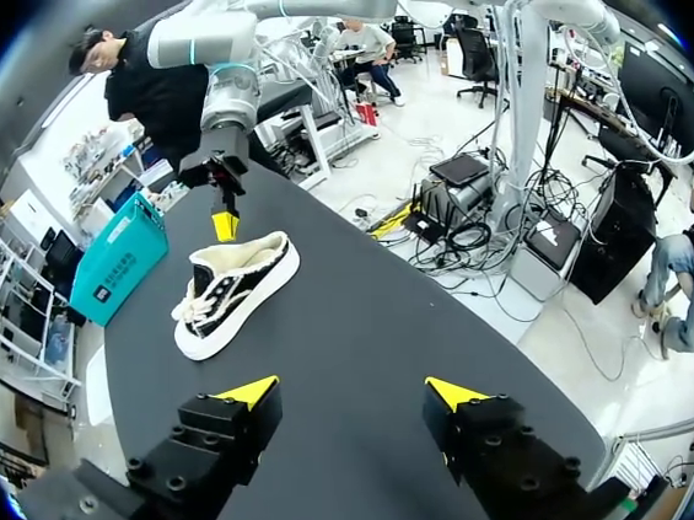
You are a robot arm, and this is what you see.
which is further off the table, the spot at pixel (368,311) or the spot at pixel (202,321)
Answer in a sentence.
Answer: Of the spot at pixel (368,311) and the spot at pixel (202,321), the spot at pixel (202,321) is higher.
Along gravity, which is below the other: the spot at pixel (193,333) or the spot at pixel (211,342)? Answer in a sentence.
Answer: The one that's lower is the spot at pixel (211,342).
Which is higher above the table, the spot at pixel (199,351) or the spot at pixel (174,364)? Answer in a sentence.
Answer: The one that's higher is the spot at pixel (199,351).
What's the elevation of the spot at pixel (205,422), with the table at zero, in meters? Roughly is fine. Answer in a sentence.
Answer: Relative to the table, the height of the spot at pixel (205,422) is 0.26 meters.
